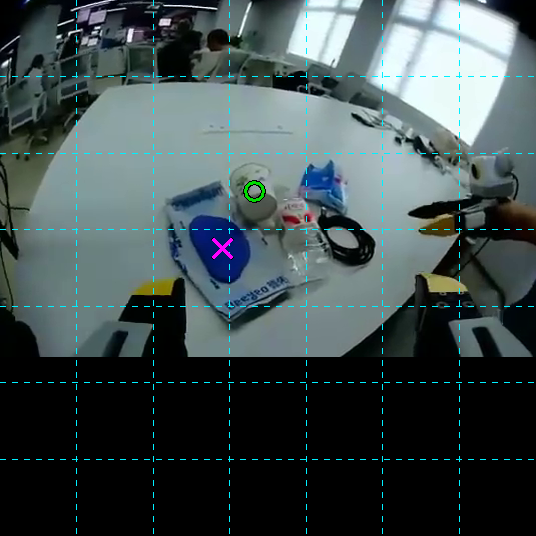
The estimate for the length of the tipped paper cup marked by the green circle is 9.6 cm.
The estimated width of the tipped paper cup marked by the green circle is 5.7 cm.
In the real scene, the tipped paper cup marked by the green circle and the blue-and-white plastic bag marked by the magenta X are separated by 9.2 cm, point to point.
